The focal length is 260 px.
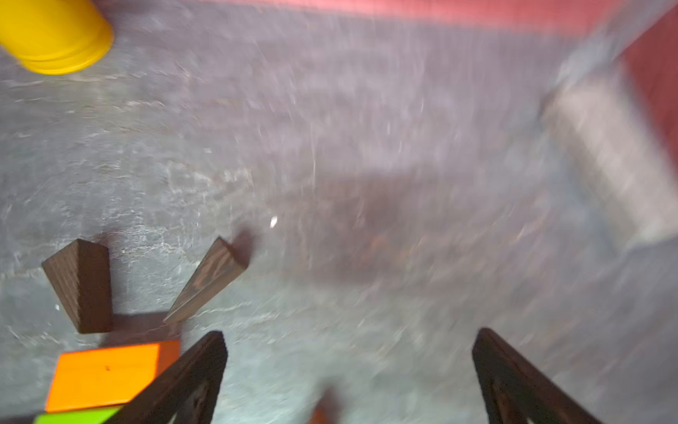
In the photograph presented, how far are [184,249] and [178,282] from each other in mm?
25

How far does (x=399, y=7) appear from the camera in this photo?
1.169 feet

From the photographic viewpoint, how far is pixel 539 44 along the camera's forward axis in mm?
361

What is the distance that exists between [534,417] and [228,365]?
0.200 meters

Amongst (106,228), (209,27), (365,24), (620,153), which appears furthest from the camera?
(365,24)

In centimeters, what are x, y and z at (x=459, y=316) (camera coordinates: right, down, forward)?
(10.7, 8.6, 23.1)

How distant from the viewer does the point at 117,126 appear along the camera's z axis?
10.13 inches

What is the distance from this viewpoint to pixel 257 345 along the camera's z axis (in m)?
0.210

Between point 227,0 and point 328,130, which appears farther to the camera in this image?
point 227,0

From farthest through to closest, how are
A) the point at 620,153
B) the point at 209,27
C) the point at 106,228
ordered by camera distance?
the point at 209,27 > the point at 620,153 > the point at 106,228

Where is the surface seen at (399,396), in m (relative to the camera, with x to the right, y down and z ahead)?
(0.048, 0.134, 0.207)

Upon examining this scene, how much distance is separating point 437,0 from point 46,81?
47.0cm

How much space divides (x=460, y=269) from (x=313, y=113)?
0.212m

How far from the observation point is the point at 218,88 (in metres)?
0.283

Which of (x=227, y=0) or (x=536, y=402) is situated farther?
(x=227, y=0)

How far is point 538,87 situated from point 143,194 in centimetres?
47.3

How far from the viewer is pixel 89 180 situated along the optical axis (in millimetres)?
238

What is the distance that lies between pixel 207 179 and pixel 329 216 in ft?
0.395

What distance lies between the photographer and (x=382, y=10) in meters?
0.358

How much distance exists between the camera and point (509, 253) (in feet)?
0.832

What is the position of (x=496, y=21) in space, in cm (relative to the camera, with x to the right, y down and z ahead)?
(23.6, -26.6, 36.9)

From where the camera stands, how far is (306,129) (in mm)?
277

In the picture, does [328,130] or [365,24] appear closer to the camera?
[328,130]
